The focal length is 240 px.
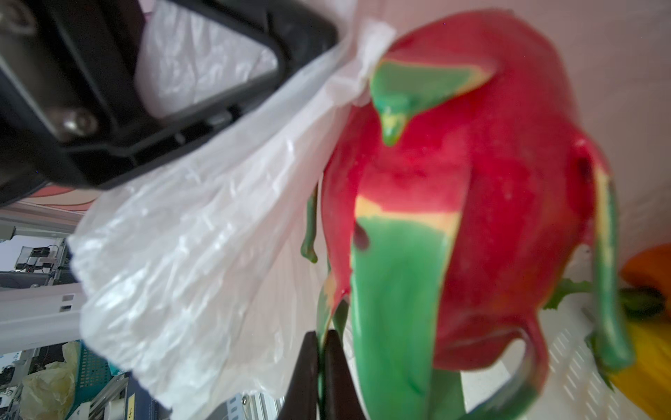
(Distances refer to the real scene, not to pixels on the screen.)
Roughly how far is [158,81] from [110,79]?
0.01 meters

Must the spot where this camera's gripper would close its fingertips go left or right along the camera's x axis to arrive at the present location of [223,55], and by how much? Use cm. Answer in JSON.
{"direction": "left", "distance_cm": 2.4}

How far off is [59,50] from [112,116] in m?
0.01

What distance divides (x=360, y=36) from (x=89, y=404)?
1157 millimetres

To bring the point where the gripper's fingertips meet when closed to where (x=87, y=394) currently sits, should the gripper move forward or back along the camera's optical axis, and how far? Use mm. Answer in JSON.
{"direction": "forward", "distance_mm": 676}

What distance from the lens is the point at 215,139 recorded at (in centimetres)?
6.4

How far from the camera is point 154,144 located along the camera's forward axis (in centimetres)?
6.5

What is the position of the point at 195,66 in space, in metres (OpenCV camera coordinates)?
(-0.034, -0.036, 0.063)

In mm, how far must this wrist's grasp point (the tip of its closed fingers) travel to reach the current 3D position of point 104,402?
965

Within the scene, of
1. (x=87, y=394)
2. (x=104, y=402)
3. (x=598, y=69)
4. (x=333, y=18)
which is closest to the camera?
(x=333, y=18)

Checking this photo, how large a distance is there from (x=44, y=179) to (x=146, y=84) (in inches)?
1.53

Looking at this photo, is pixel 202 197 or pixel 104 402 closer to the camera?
pixel 202 197

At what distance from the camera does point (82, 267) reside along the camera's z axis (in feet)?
0.21

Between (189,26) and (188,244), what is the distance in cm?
5.2

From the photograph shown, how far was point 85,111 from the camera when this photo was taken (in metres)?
0.06

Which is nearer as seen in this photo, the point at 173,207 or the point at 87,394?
the point at 173,207

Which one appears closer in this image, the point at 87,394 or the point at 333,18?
the point at 333,18

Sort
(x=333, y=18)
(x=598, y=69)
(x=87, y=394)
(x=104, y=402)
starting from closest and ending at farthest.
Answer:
(x=333, y=18) < (x=598, y=69) < (x=104, y=402) < (x=87, y=394)

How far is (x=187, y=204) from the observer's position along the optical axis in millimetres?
66

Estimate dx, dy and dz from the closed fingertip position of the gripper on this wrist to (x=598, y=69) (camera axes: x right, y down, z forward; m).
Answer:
(0.226, -0.156, 0.097)

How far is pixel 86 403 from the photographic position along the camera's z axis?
732 millimetres

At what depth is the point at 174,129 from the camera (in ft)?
0.21

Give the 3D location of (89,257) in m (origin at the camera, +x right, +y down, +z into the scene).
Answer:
(-0.064, 0.012, 0.065)

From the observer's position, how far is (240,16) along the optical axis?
0.176ft

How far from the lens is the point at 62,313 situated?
9.50 inches

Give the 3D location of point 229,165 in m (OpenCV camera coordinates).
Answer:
(-0.026, -0.011, 0.065)
